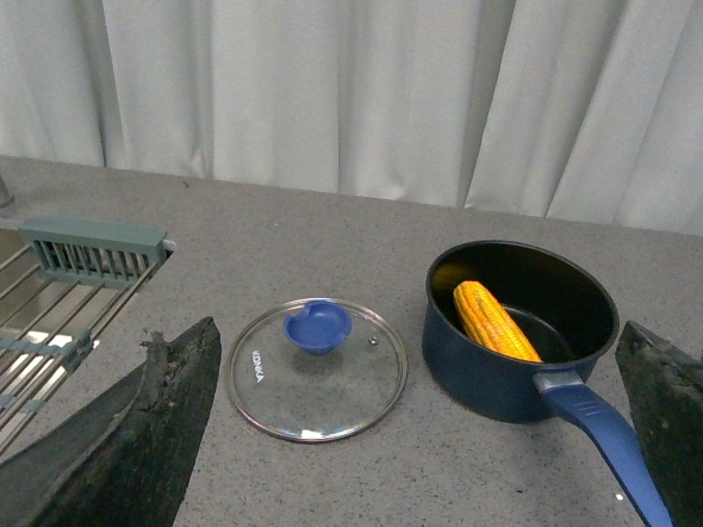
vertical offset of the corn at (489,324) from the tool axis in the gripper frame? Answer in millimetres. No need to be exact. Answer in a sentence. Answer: You'd move 207 millimetres down.
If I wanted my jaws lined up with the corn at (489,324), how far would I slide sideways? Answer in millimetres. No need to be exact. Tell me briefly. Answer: 96 millimetres to the right.
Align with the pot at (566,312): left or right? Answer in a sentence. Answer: That's right.
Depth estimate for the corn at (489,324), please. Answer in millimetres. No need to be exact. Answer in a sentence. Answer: I'd estimate 429 millimetres.
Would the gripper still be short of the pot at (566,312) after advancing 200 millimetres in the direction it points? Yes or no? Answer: yes
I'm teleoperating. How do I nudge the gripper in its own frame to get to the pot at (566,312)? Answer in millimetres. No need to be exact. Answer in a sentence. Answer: Move 188 millimetres to the right, 230 millimetres down and 304 millimetres forward.
